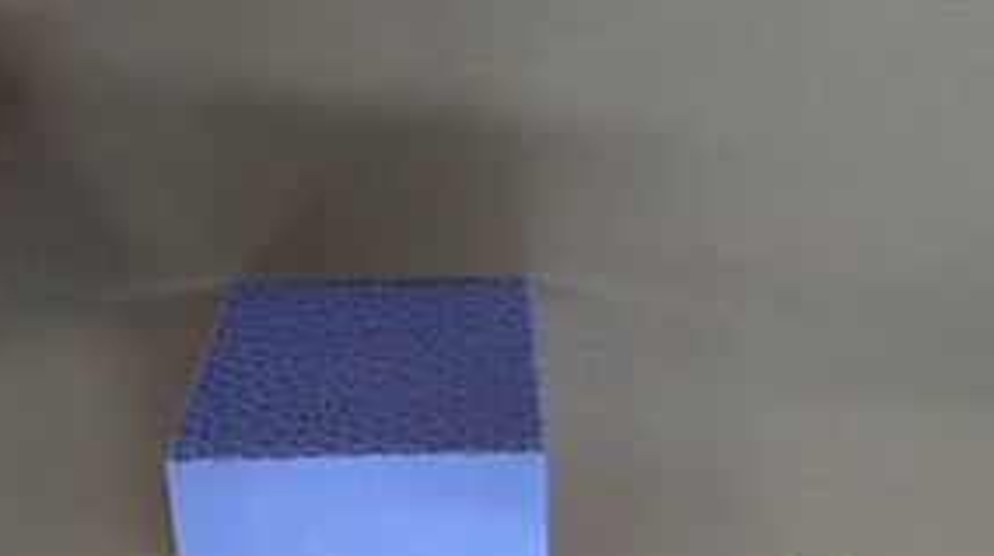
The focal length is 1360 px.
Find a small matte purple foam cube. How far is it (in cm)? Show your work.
Position in the image: (362, 498)
Opposite edges: (177, 519), (544, 511)
Size in the image = √((544 - 177)² + (519 - 511)²) = 367 px
True size ≈ 5.9 cm
Depth = focal length · true size / size in the image = 1360 · 5.9 / 367 = 21.9 cm
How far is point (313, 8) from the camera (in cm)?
24.7
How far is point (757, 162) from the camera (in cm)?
25.6
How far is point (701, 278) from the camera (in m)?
0.265
